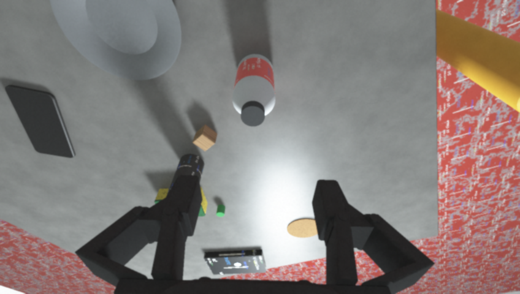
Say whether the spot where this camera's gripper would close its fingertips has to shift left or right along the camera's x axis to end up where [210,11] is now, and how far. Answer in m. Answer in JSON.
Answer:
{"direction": "left", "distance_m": 0.069}

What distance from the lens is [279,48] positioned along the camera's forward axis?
37.3 cm

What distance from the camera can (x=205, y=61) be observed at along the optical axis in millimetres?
388

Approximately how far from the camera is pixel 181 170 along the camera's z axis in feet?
1.56

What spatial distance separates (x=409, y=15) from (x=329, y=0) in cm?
11.9

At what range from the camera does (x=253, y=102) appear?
0.969 ft

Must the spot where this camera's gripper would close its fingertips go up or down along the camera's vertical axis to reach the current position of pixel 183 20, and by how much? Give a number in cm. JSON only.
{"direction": "up", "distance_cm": 20.7}

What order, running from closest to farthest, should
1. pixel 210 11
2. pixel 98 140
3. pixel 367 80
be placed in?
pixel 210 11 < pixel 367 80 < pixel 98 140

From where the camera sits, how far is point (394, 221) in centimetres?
68.1

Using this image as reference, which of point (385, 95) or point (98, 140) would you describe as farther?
point (98, 140)

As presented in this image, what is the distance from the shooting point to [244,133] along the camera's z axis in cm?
48.2

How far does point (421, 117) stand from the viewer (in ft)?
1.49

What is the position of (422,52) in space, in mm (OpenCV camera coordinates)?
(253, -146, 375)

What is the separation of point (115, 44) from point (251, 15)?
0.693 feet

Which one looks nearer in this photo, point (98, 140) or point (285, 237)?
point (98, 140)

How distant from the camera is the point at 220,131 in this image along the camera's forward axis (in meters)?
0.48

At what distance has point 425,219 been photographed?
674mm

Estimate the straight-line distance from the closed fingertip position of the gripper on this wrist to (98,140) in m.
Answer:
0.49

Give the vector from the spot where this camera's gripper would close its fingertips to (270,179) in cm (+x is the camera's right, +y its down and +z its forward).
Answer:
(2.5, 5.1, 42.8)

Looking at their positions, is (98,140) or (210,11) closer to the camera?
(210,11)

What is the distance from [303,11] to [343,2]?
54mm

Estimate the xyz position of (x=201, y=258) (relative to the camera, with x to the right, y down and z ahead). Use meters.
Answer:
(-0.205, 0.389, 0.844)

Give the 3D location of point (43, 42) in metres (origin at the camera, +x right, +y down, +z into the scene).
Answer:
(-0.332, -0.161, 0.370)

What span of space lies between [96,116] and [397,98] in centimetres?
55.5

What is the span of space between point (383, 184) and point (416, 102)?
225mm

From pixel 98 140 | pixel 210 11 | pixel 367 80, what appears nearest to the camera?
pixel 210 11

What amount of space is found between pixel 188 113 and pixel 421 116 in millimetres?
435
